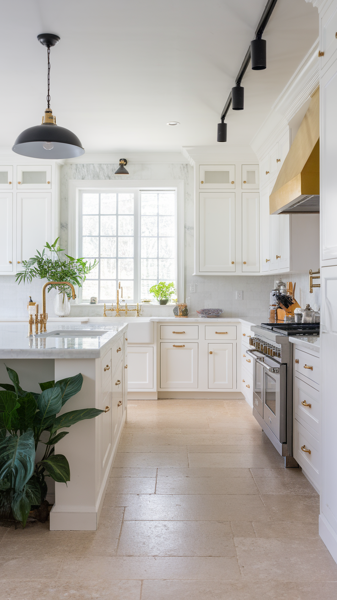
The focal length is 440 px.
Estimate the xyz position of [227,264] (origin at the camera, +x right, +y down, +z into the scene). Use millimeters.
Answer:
(685, -410, 5094)

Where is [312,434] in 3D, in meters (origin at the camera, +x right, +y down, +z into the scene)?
(0.83, 0.77, 2.54)

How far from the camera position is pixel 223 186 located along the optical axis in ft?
16.6

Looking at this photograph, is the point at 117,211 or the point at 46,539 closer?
the point at 46,539

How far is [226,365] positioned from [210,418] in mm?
858

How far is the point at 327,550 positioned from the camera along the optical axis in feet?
6.59

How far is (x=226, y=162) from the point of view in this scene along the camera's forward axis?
507 cm

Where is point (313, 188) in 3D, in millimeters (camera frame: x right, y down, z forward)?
(911, -699, 2766)

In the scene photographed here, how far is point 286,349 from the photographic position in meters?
2.97

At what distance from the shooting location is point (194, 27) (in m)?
2.73

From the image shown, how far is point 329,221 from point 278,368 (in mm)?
1270

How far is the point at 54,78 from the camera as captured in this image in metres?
3.38

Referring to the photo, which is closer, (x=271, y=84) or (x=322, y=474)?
(x=322, y=474)

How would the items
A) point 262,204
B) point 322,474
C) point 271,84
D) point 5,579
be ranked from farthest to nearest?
point 262,204 → point 271,84 → point 322,474 → point 5,579

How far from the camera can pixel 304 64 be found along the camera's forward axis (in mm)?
3146

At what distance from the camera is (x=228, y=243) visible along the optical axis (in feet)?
16.6

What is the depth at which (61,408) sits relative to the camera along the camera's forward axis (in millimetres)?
2133

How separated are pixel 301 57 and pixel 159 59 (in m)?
0.99

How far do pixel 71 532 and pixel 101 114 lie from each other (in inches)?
137

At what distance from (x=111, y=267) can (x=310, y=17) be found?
357cm

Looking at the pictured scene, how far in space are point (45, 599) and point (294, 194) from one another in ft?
8.38

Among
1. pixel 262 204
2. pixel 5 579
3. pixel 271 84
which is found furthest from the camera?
pixel 262 204

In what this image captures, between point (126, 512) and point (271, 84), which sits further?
point (271, 84)
